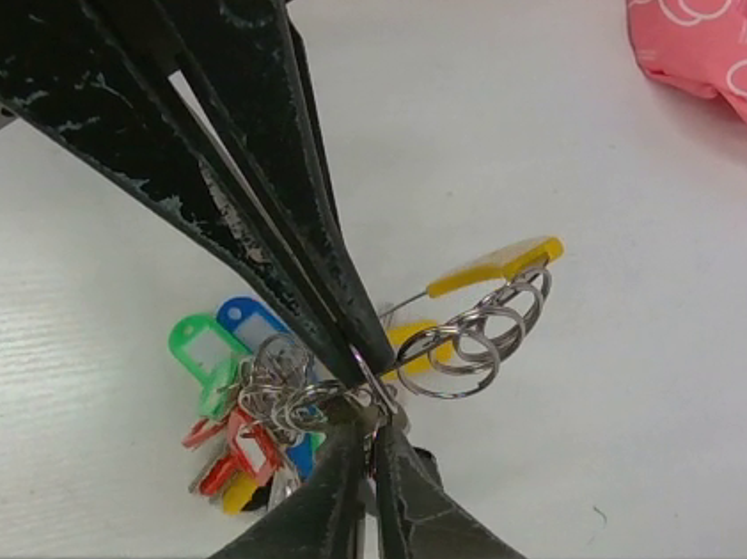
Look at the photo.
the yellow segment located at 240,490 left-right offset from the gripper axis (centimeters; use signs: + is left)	5.3
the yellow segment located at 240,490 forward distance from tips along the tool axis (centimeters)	5.2
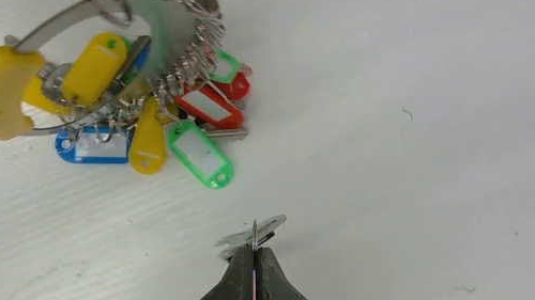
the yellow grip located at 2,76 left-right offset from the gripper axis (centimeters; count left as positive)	8.1
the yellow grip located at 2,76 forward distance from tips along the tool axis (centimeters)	3.6
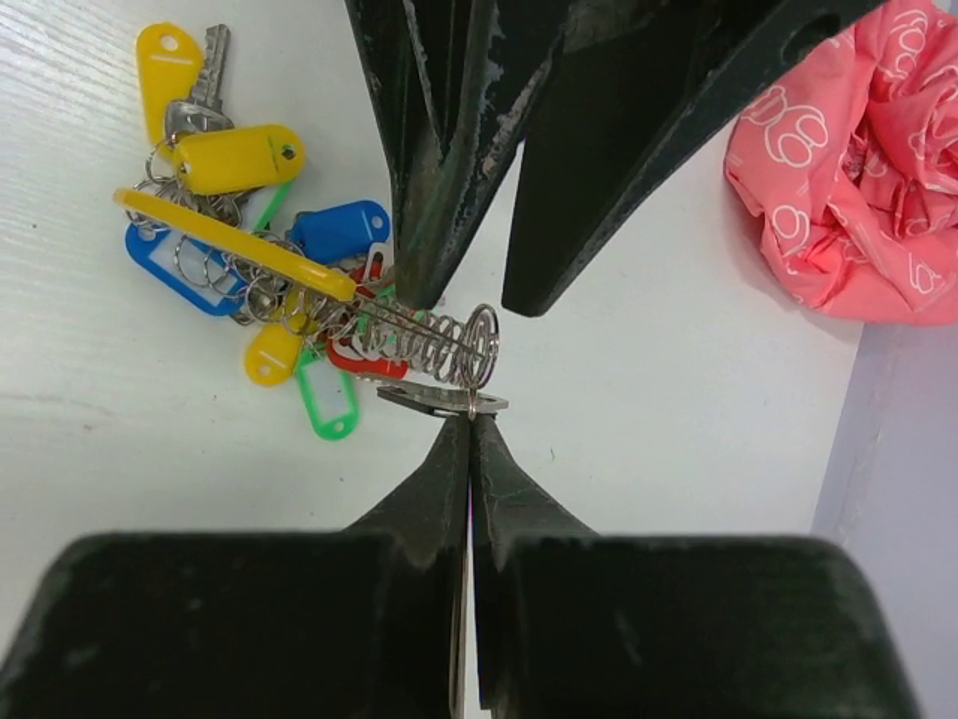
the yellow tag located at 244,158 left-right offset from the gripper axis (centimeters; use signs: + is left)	8.7
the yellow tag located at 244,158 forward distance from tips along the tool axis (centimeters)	12.0
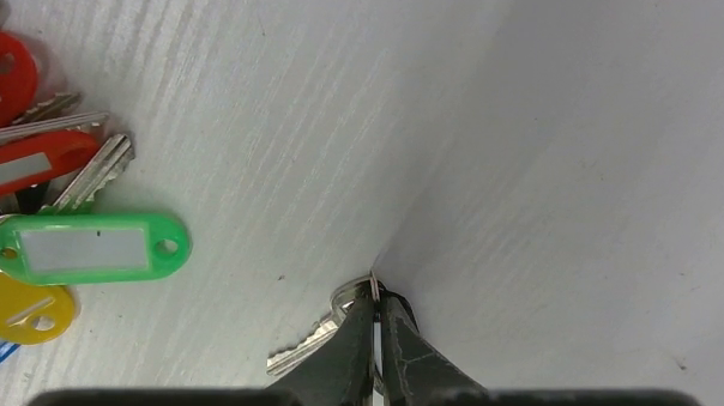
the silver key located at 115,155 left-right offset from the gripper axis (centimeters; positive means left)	7.1
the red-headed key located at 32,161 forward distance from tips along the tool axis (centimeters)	1.0
